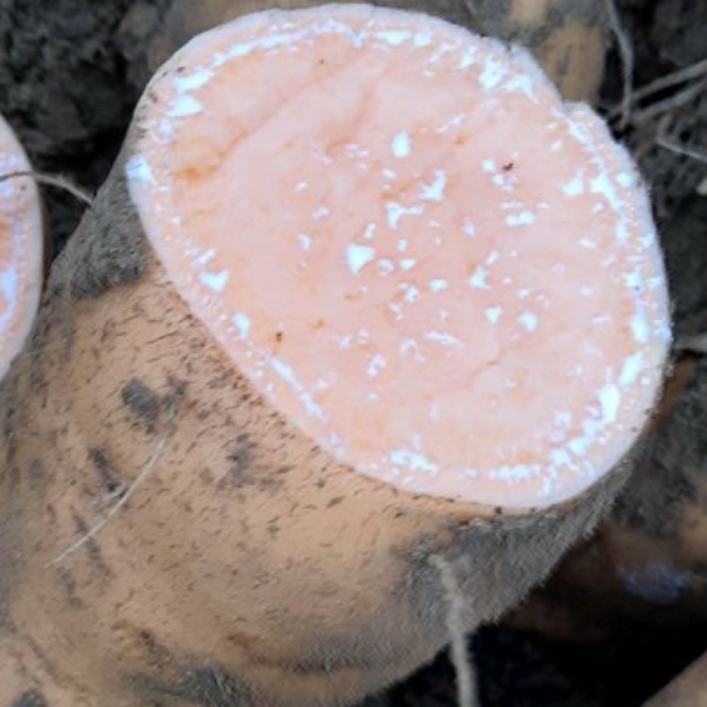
Measured along its longest side, the orange flesh cross-section at pixel (412, 250) is about 3.0 inches.
